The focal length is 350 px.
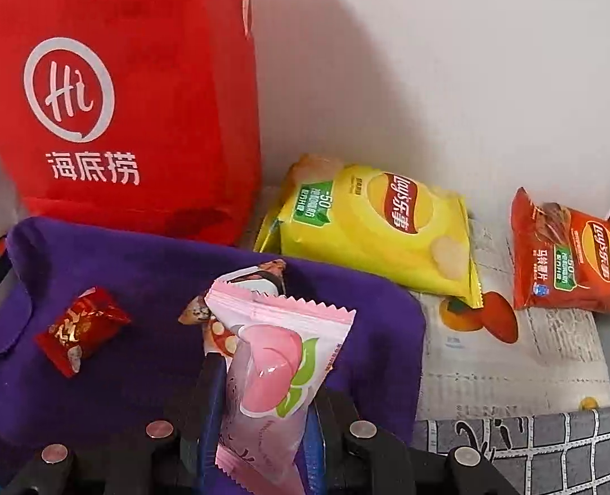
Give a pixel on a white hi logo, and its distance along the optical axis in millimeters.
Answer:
[68, 90], 175 millimeters

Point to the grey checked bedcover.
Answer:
(581,461)

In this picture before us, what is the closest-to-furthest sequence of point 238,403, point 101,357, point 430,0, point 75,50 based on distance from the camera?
point 238,403 → point 75,50 → point 101,357 → point 430,0

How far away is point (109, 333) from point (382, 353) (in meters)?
0.186

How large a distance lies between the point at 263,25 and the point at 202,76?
0.141 m

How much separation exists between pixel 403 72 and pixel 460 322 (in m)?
0.221

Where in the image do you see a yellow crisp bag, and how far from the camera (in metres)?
(373, 230), 0.264 metres

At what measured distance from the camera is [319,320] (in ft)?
0.289

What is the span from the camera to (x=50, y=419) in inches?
6.53

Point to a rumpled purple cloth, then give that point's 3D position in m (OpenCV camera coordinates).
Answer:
[142, 377], at (-0.107, 0.086, 0.201)

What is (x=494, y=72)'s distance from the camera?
0.262 meters

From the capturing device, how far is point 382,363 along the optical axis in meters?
0.205

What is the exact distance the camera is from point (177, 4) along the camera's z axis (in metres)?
0.134

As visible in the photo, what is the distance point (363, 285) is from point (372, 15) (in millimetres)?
226

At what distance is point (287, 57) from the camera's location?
280 millimetres

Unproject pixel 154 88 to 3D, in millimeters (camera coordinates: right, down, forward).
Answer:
(-84, -95, 174)

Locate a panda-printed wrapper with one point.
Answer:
(249, 281)

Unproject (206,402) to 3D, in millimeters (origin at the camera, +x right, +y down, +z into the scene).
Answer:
(-26, 42, 84)

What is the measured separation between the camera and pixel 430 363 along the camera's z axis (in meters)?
0.234

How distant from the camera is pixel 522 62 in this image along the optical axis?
247 millimetres

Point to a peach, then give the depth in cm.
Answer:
(272, 377), 8.4 cm

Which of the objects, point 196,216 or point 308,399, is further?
point 196,216

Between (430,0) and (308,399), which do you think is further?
(430,0)
